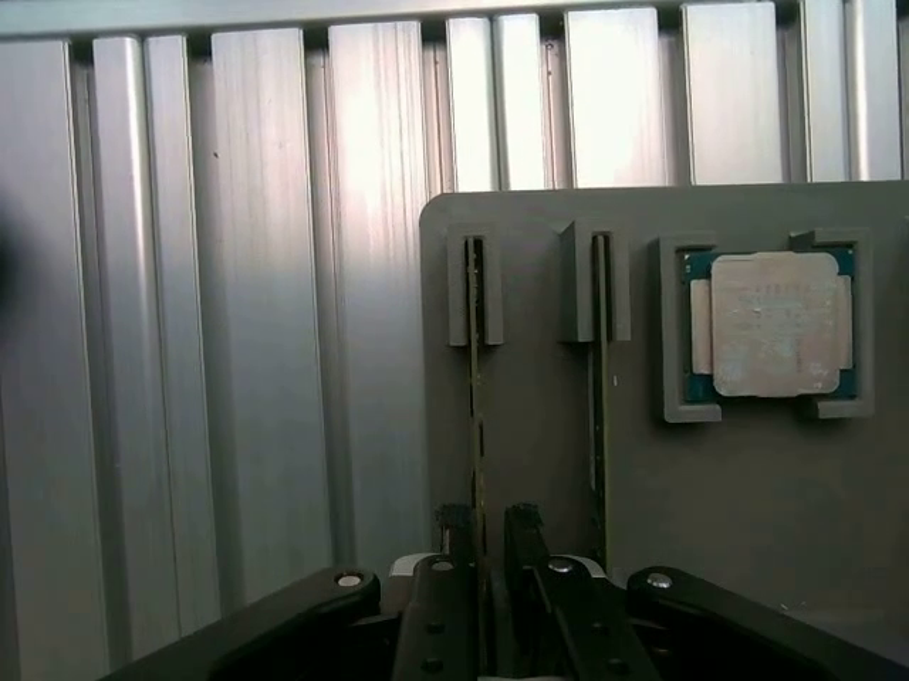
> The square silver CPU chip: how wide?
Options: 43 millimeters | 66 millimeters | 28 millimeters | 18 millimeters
43 millimeters
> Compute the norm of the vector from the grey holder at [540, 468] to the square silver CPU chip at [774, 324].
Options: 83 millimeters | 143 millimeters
83 millimeters
